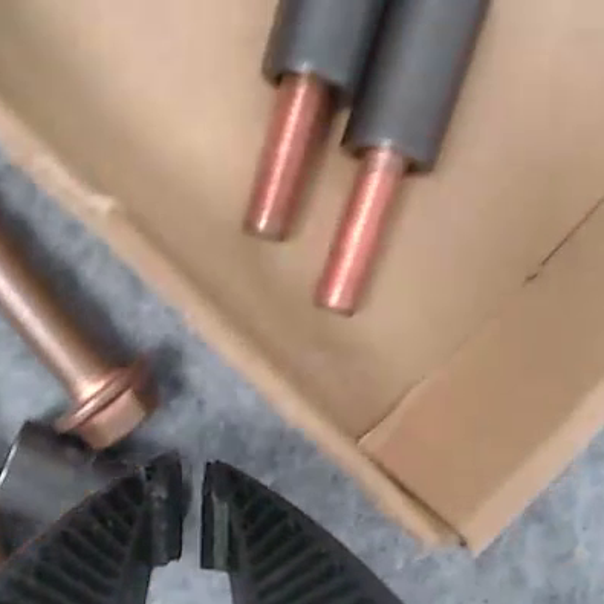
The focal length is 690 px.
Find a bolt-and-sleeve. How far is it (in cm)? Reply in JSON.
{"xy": [320, 38], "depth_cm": 12.1}
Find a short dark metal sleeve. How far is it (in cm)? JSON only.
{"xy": [425, 42], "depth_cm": 12.3}
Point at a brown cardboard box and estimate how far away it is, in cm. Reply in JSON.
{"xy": [552, 263], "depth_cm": 15.0}
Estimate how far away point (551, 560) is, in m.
0.17
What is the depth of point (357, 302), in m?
0.14
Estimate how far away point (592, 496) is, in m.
0.17
